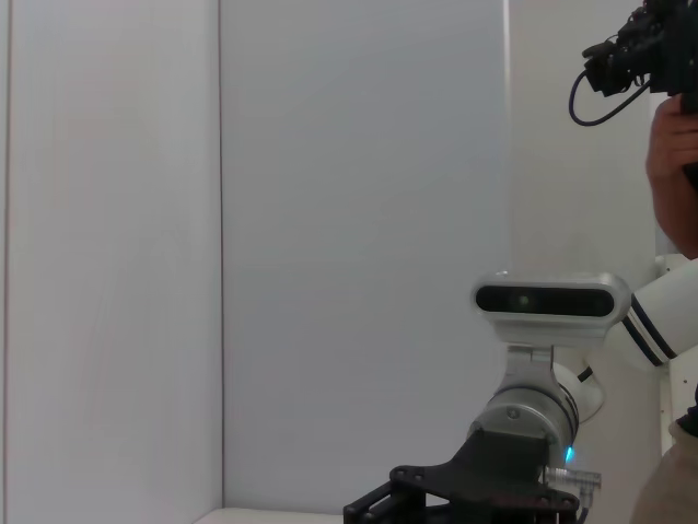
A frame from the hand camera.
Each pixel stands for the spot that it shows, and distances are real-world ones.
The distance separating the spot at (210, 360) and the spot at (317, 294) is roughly 16.3 cm.
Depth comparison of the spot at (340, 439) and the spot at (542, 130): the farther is the spot at (542, 130).
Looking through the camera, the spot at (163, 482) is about 74.3 cm away.
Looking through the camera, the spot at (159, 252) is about 75.5 cm away.
